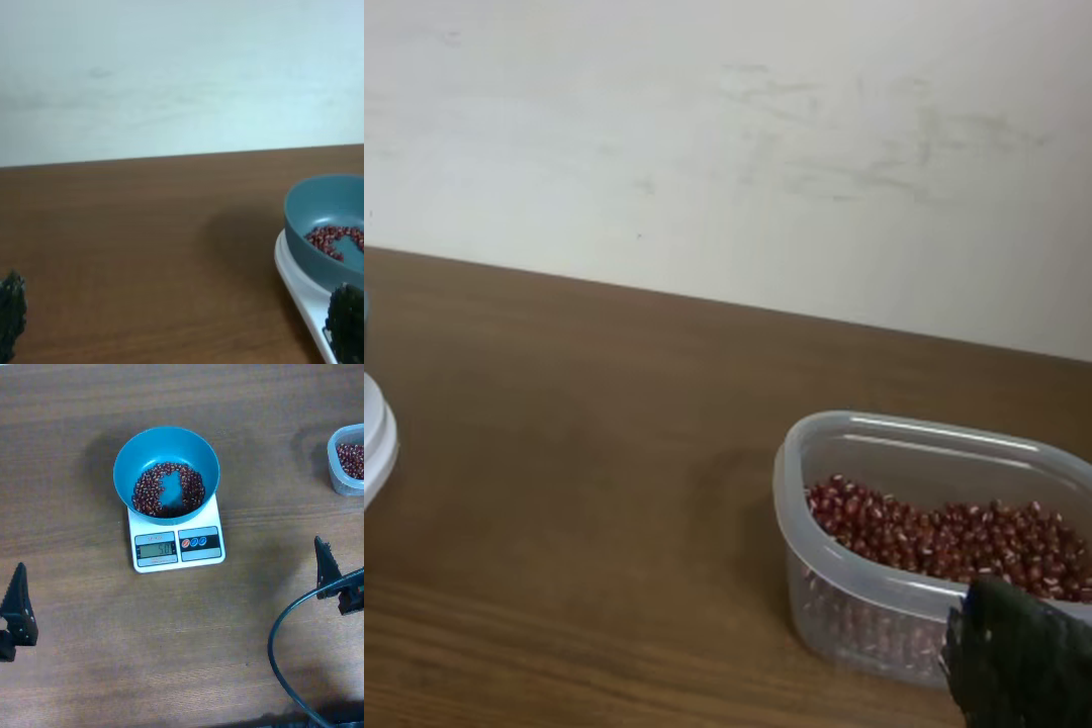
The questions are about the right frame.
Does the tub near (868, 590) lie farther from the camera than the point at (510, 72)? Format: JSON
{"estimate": false}

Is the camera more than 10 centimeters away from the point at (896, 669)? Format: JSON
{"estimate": true}

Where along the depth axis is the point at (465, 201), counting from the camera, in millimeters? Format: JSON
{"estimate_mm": 592}

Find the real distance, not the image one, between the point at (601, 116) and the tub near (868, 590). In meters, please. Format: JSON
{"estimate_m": 0.455}

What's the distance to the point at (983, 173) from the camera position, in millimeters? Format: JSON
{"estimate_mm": 570}

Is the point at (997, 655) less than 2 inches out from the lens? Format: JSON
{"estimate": false}

